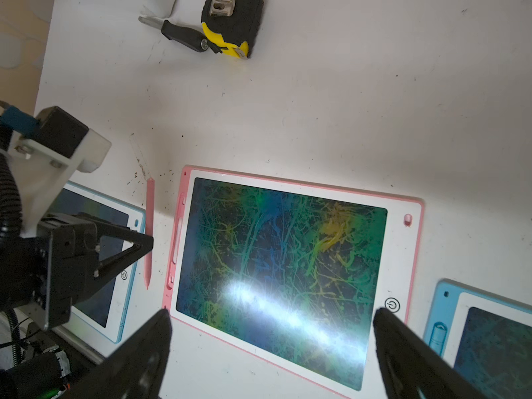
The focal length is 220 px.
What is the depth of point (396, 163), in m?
0.22
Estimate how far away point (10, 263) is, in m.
0.16
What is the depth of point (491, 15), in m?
0.20
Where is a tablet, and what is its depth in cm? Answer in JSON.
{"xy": [290, 257], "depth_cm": 24.7}
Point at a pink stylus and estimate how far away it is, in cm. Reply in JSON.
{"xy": [150, 181], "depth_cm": 32.3}
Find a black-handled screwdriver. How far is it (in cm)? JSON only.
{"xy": [188, 36], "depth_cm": 29.5}
